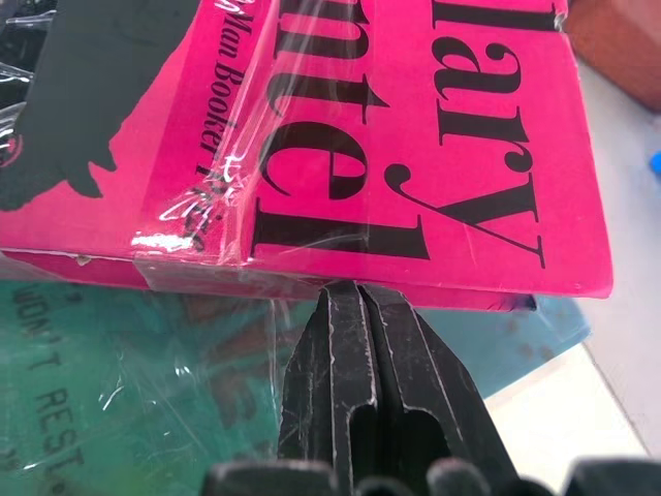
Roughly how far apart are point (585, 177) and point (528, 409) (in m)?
0.117

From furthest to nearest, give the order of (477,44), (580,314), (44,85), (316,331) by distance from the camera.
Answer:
1. (580,314)
2. (477,44)
3. (44,85)
4. (316,331)

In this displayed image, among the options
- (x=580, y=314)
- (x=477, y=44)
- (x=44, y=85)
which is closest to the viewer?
(x=44, y=85)

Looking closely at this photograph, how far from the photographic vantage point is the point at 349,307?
0.277 ft

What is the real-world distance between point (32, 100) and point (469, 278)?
0.114 m

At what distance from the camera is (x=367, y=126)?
0.354ft

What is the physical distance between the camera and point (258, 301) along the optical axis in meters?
0.131

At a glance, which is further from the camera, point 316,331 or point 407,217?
point 407,217

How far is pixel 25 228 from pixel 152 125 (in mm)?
37

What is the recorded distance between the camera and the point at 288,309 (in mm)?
131

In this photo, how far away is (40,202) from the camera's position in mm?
92

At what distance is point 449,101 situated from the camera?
0.113 metres

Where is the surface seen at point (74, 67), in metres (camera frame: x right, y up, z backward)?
(-0.063, 0.045, -0.101)

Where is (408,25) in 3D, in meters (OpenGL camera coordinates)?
(0.024, 0.065, -0.119)

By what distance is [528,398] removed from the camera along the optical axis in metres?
0.183

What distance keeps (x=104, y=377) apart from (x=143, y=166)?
6.1cm

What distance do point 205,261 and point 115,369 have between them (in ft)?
0.164

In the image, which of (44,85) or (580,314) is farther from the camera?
(580,314)

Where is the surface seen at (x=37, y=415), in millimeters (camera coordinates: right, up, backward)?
(-75, -44, -105)

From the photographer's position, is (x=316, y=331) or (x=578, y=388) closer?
(x=316, y=331)

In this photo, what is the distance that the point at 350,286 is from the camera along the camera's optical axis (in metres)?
0.095

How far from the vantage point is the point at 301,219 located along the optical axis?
0.324ft

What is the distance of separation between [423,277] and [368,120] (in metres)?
0.044
